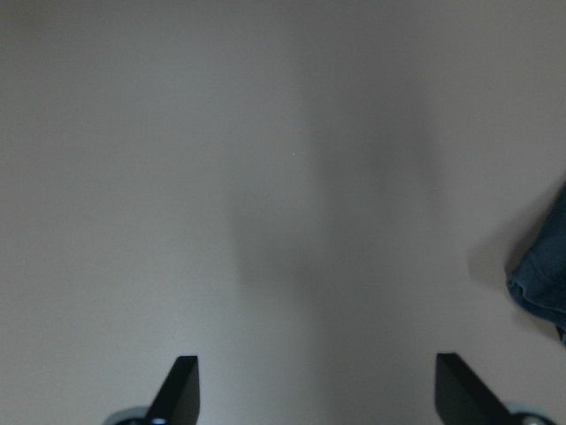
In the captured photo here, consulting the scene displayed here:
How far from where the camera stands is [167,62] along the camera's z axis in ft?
1.115

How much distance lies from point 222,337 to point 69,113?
21.5 cm

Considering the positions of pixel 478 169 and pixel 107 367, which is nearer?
pixel 107 367

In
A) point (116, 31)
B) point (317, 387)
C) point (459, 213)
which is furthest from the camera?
point (116, 31)

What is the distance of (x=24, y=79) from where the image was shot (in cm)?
33.6

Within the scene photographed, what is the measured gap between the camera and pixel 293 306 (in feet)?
0.975

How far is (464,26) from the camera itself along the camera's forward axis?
34.5cm

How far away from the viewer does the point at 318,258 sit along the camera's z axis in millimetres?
306

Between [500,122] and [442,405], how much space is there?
27.6 cm

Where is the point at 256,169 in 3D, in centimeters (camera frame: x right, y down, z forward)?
(-2.1, -3.5, 32.0)

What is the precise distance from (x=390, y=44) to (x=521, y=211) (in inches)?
6.62

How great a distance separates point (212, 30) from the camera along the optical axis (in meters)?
0.345

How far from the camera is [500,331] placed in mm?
294

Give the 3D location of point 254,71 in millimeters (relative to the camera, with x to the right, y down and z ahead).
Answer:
(-24, -117, 336)

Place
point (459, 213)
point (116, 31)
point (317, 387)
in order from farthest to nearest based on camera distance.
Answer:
point (116, 31)
point (459, 213)
point (317, 387)

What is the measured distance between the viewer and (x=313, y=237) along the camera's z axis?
1.015 ft

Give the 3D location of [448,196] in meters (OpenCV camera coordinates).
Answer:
(0.128, -0.014, 0.319)

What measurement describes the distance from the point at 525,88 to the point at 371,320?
23.3cm

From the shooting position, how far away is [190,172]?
1.050ft

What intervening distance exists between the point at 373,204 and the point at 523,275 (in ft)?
0.402

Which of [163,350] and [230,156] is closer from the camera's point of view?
[163,350]

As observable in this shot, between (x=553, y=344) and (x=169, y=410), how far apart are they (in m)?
0.291

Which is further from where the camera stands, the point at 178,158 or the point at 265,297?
the point at 178,158
